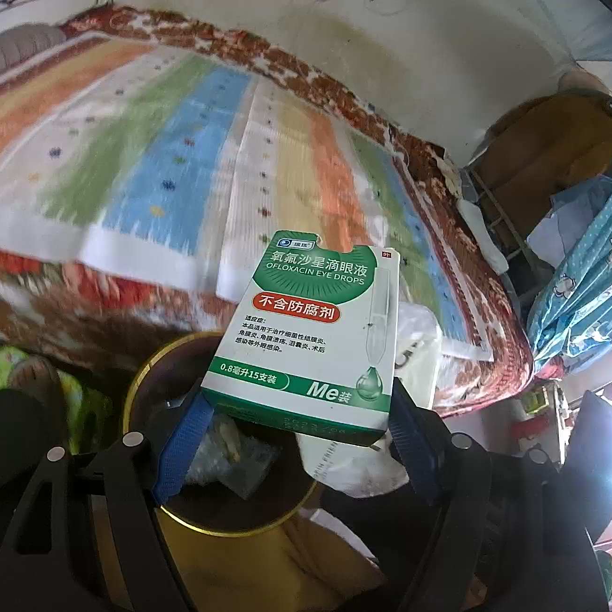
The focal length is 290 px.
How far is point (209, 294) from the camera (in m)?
0.304
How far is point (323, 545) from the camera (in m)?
0.325
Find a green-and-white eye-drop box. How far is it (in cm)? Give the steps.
Location: (306, 338)
Edges: (231, 320), (395, 351)
Size in pixels = √((395 − 231)² + (351 − 320)²) = 167 px
Real size ≈ 6.9 cm
Depth = focal length × real size / size in pixels = 290 × 6.9 / 167 = 12.0 cm
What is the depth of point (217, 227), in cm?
34.3
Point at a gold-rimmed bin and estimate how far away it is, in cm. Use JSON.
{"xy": [140, 379], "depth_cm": 26.8}
